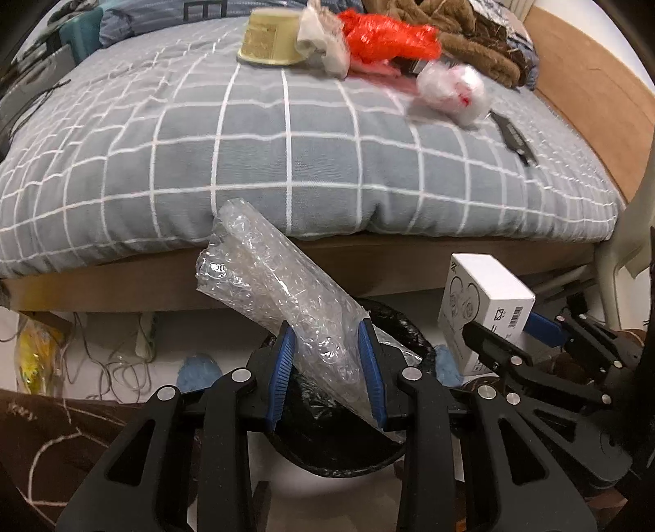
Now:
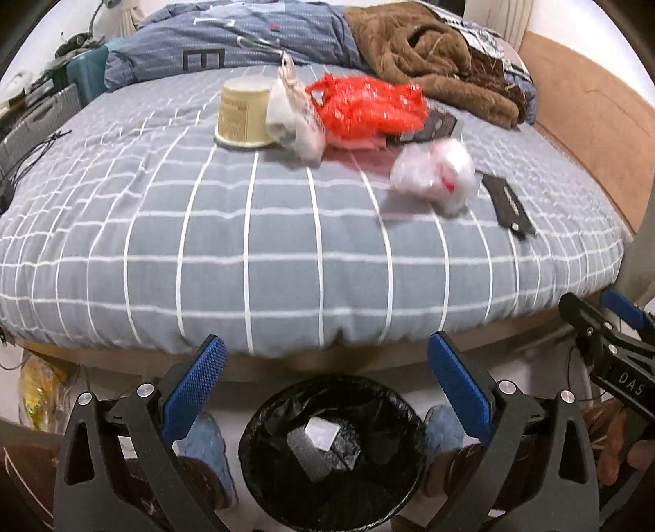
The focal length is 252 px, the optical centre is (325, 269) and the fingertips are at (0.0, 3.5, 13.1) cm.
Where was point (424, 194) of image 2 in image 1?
[443, 105]
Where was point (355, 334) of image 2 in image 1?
[391, 214]
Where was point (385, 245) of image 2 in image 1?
[414, 137]
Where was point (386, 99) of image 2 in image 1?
[405, 33]
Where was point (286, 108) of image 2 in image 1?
[318, 29]
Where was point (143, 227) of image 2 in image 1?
[176, 116]
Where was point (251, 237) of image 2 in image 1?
[292, 119]
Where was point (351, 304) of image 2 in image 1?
[387, 183]
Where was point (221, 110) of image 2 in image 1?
[247, 34]
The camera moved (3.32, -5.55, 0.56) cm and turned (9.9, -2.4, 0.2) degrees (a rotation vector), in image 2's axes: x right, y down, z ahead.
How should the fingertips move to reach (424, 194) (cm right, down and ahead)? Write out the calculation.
Match in image 1: (443, 105)
Lens distortion: too large to triangulate
Depth by eye ≈ 18.5 cm
Right of the camera ≈ 8.0 cm
Down from the camera ≈ -6.0 cm
From the fingertips = (right, down, depth) - fingertips = (8.0, -6.0, 18.5) - (0.0, 3.5, 13.1) = (8.0, -9.5, 5.4) cm
Between the fingers? no
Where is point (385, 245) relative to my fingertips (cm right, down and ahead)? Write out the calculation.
Match in image 1: (414, 137)
Lens distortion: too large to triangulate
Depth by eye ≈ 17.4 cm
Right of the camera ≈ 4.3 cm
Down from the camera ≈ -1.7 cm
From the fingertips = (right, down, depth) - fingertips = (4.3, -1.7, 17.4) - (0.0, 3.5, 13.1) = (4.3, -5.2, 4.3) cm
Between the fingers? no
